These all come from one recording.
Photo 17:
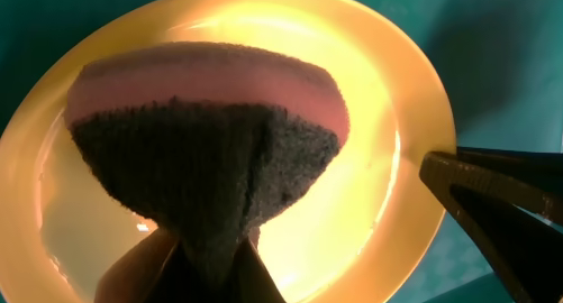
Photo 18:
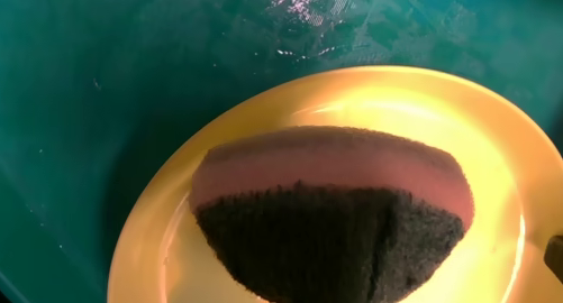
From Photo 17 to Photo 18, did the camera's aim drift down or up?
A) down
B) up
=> B)
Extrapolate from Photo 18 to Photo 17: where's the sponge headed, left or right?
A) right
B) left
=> B)
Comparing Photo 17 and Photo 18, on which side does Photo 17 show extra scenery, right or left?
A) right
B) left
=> A)
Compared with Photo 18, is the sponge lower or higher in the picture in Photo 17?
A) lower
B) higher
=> B)
